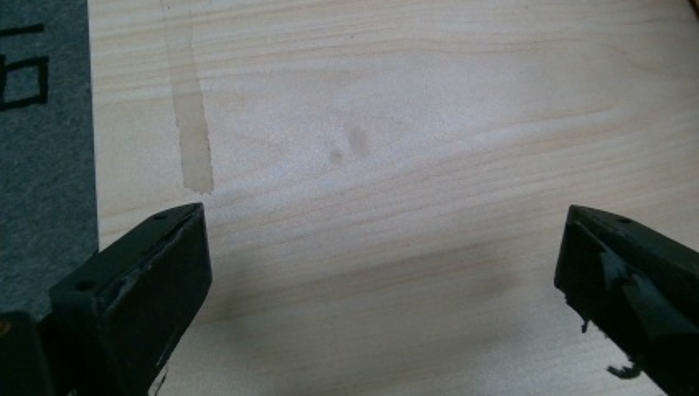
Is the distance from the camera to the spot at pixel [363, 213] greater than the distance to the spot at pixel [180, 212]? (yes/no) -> Yes
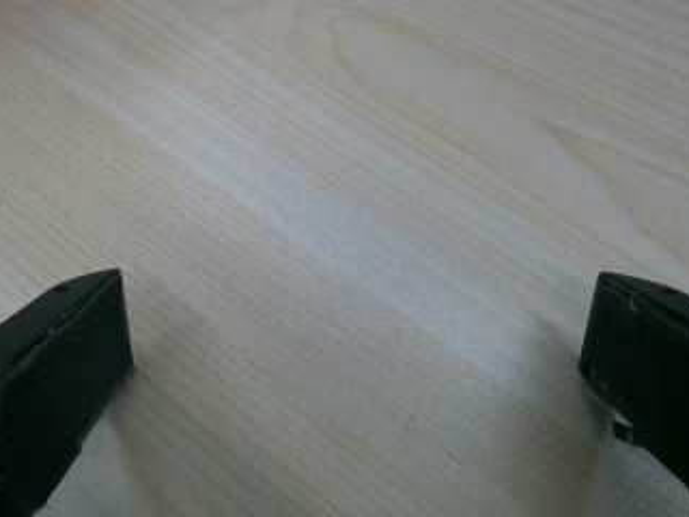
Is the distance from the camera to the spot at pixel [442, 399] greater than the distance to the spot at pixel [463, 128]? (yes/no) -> No
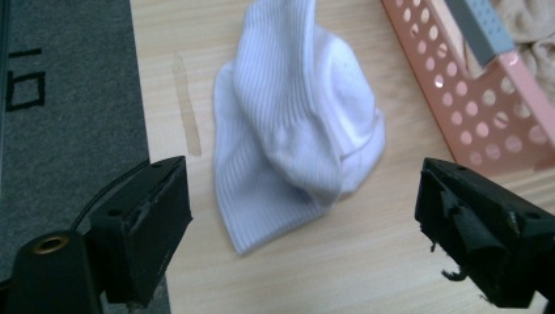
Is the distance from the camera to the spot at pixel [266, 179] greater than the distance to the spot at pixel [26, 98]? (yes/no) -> No
